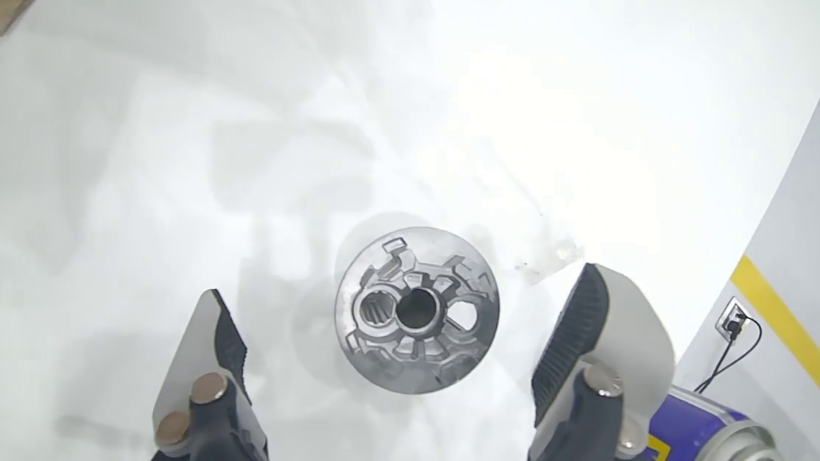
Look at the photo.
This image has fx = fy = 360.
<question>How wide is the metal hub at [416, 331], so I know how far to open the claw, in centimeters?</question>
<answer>5.6</answer>
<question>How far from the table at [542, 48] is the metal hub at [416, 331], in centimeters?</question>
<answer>15.9</answer>
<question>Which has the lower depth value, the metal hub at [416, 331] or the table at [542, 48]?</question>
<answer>metal hub</answer>
